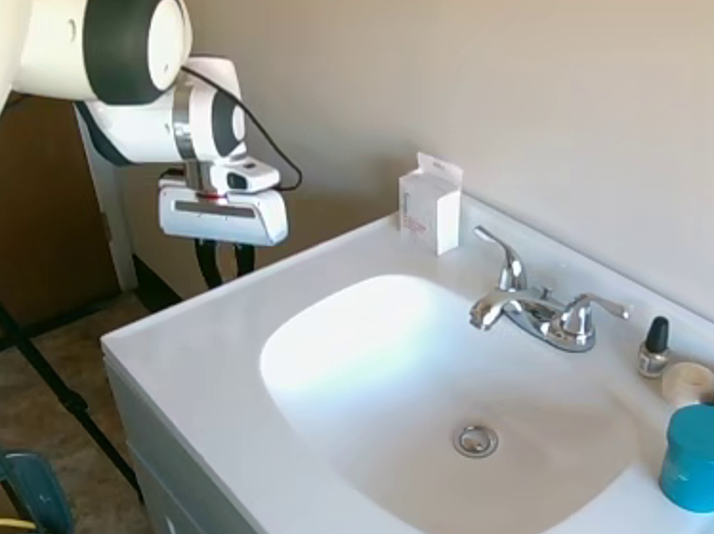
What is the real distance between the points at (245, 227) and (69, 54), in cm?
53.8
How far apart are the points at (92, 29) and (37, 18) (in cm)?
3.6
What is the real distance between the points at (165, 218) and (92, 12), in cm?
62.2
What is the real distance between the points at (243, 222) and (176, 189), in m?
0.12
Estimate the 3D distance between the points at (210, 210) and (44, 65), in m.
0.55
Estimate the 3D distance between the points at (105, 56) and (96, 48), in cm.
0.7
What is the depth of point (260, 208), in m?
1.01
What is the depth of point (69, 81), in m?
0.53
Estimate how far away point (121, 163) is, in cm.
93.2
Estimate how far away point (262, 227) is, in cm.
103.0
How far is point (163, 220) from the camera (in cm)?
109.3
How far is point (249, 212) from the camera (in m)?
1.03
